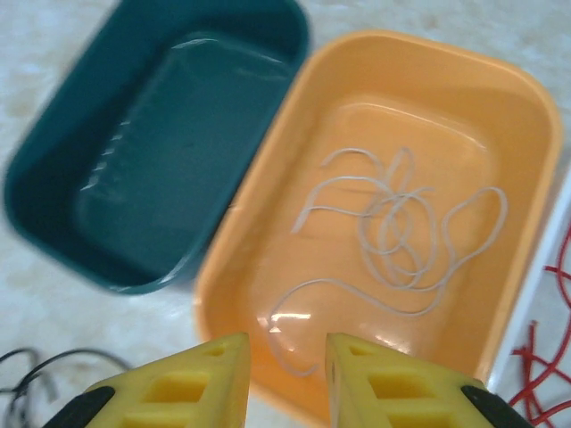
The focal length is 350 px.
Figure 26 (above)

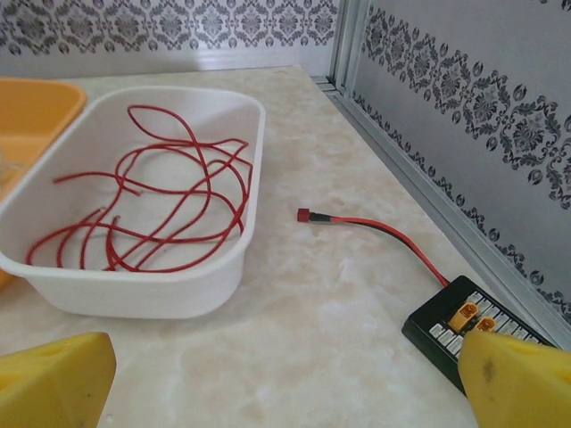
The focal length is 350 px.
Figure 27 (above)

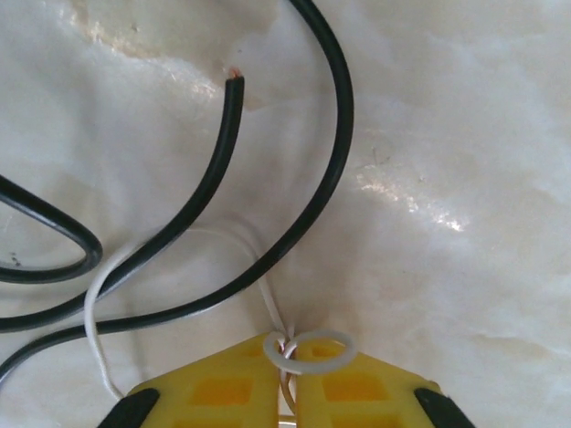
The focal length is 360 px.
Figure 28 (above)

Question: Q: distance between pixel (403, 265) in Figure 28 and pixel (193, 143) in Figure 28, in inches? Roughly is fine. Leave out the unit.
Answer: 2

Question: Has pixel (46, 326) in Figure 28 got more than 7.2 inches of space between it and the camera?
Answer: No.

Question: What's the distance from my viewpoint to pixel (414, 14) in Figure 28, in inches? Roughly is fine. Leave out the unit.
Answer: 3

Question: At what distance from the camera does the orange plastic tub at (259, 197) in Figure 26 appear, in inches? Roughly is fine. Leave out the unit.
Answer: 9

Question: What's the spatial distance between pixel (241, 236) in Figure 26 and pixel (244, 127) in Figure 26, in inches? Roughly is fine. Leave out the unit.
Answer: 4

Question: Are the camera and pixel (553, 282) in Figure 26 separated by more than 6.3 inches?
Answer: Yes.

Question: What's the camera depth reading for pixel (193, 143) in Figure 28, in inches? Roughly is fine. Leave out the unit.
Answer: 3

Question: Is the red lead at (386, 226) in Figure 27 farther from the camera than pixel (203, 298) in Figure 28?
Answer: Yes.

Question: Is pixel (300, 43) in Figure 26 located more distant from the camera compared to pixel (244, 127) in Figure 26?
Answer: No.

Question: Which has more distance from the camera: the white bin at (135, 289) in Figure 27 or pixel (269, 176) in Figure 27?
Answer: pixel (269, 176) in Figure 27

